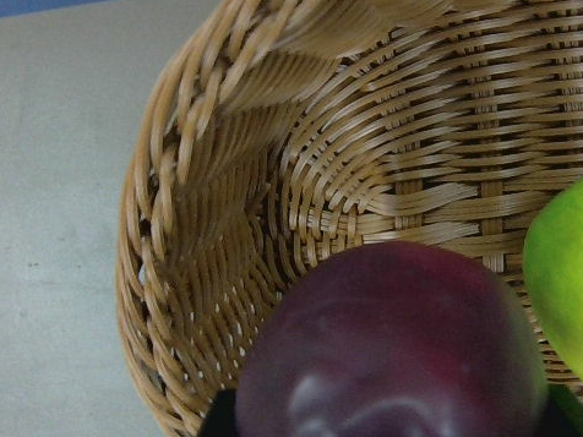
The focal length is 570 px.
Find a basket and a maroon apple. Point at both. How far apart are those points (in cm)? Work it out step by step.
Basket: pixel (420, 71), depth ~ 21.1 cm
Maroon apple: pixel (392, 377), depth ~ 11.8 cm
Offset across the image ~ 8.7 cm
Depth offset = 21.1 - 11.8 = 9.3 cm
Straight-line distance = sqrt(offset across the image**2 + depth offset**2) = sqrt(8.7**2 + 9.3**2) = 12.7 cm
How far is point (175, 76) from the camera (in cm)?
14.9
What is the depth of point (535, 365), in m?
0.135
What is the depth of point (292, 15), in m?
0.146
